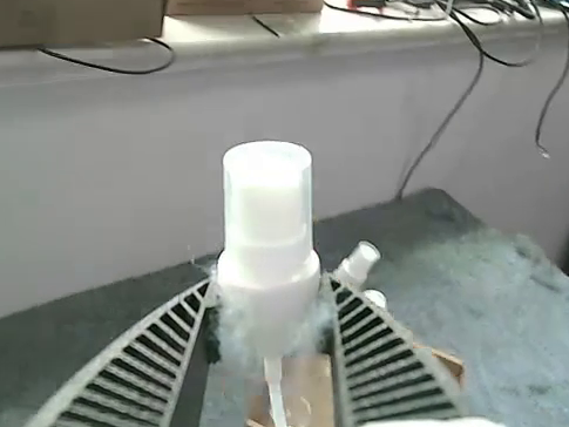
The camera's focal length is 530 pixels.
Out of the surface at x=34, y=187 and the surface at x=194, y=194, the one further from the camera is the surface at x=194, y=194.
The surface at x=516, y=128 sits 33 inches from the camera.
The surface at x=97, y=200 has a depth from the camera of 20 inches.
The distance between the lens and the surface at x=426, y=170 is 31 inches.
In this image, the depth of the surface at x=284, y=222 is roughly 4 inches.
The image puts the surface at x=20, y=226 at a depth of 19 inches.
